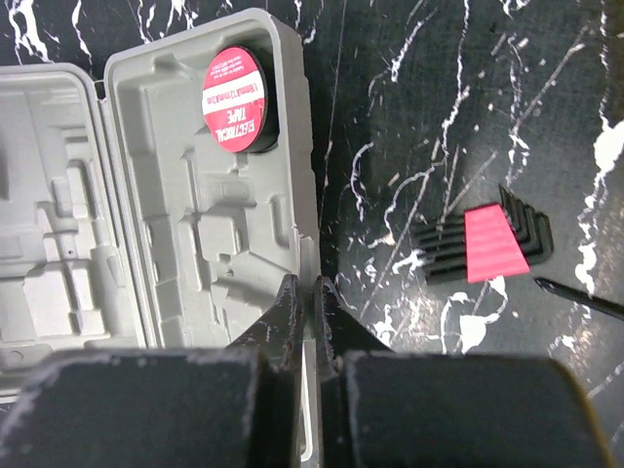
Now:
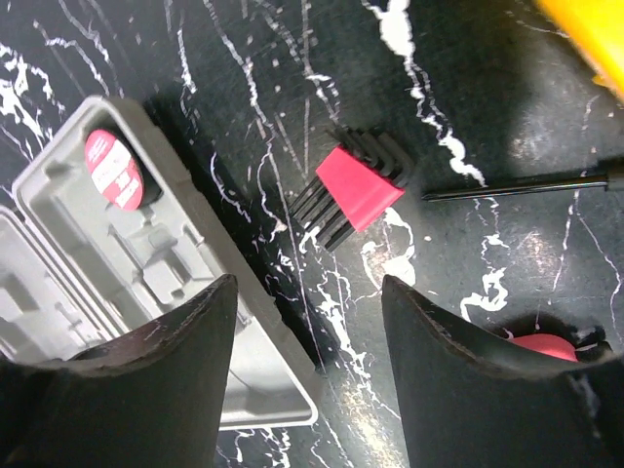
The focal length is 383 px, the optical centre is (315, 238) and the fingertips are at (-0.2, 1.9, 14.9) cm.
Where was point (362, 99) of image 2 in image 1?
[542, 180]
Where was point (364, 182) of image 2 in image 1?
[500, 245]
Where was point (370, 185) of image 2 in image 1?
[504, 250]
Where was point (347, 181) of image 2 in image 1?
[486, 237]
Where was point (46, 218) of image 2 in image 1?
[125, 108]
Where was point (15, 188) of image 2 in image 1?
[111, 61]
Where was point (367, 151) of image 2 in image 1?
[520, 222]
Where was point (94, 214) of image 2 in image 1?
[178, 128]
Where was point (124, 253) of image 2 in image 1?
[189, 185]
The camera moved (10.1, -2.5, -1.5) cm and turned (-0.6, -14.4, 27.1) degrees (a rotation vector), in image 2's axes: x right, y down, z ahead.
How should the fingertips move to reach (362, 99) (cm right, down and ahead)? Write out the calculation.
In image 1: (542, 180)
Lens distortion: small
Without the rotation = (542, 180) rotated by (0.6, 14.4, -27.1) degrees = (627, 22)
Shift in x = 627 - 362 = 265 px
Pixels from centre = 627 - 315 = 312 px
Depth = (focal length * move right - pixels from centre * move ahead) / shift = (383 * 10.1 - 312 * (-1.5)) / 265 = (3868.3 - (-468)) / 265 = 4336.3 / 265 = 16.4 cm
Right of the camera = (x - centre x) * depth / focal length = (362 - 315) * 16.4 / 383 = 2.0 cm
Down from the camera = (y - centre y) * depth / focal length = (99 - 238) * 16.4 / 383 = -6.0 cm
From the fingertips = (right, down, depth) - fingertips = (2.0, -6.0, 16.4) - (-0.2, 1.9, 14.9) = (2.2, -7.9, 1.5) cm
Would closing now pinch that exact spot? no
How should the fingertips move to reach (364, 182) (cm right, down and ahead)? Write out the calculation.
In image 1: (500, 245)
Lens distortion: small
Without the rotation = (500, 245) rotated by (0.6, 14.4, -27.1) degrees = (612, 117)
Shift in x = 612 - 364 = 248 px
Pixels from centre = 612 - 315 = 297 px
Depth = (focal length * move right - pixels from centre * move ahead) / shift = (383 * 10.1 - 297 * (-1.5)) / 248 = (3868.3 - (-445.5)) / 248 = 4313.8 / 248 = 17.4 cm
Right of the camera = (x - centre x) * depth / focal length = (364 - 315) * 17.4 / 383 = 2.2 cm
Down from the camera = (y - centre y) * depth / focal length = (182 - 238) * 17.4 / 383 = -2.5 cm
From the fingertips = (right, down, depth) - fingertips = (2.2, -2.5, 17.4) - (-0.2, 1.9, 14.9) = (2.4, -4.4, 2.5) cm
Would closing now pinch that exact spot? no
